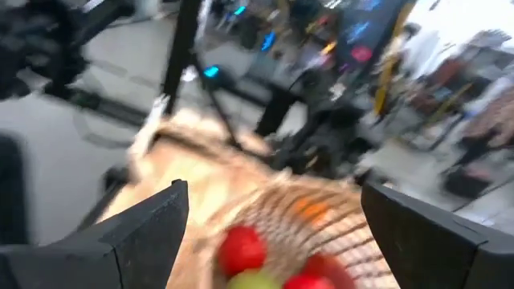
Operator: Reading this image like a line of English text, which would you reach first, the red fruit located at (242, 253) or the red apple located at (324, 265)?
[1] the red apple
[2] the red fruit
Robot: [2] the red fruit
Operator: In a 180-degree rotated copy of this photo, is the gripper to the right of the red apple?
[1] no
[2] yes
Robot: [2] yes
